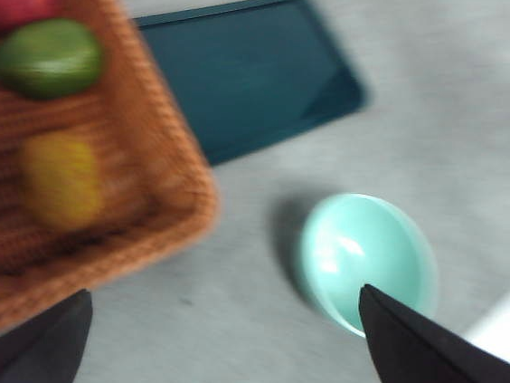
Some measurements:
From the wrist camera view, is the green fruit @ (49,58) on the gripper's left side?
yes
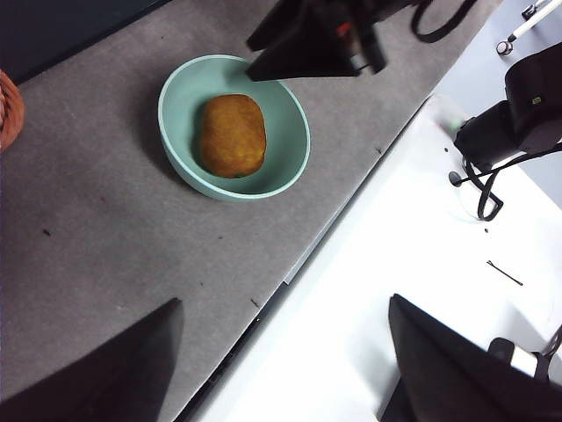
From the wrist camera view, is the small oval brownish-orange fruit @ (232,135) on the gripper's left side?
yes
